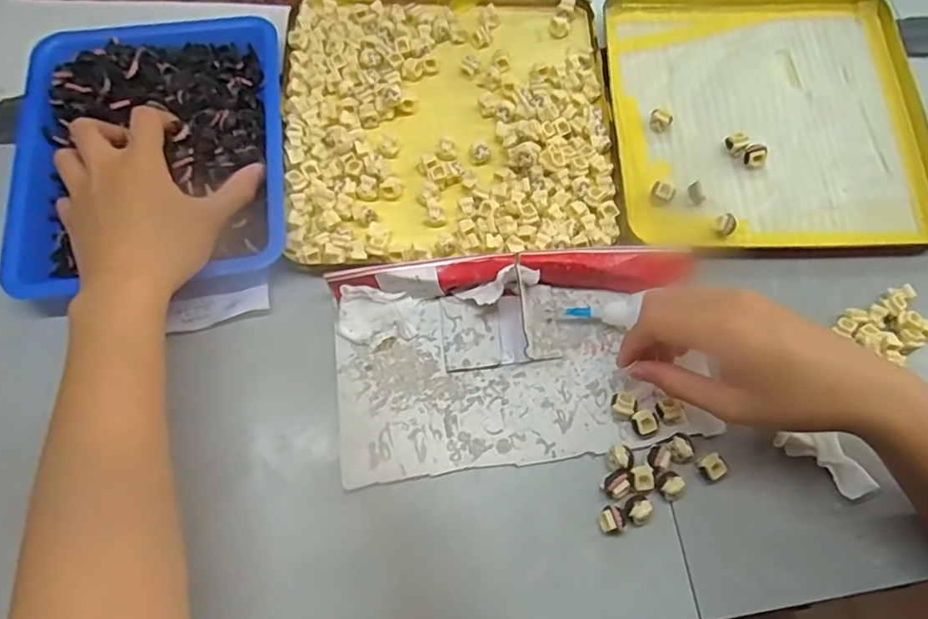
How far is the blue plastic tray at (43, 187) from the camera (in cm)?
38.9
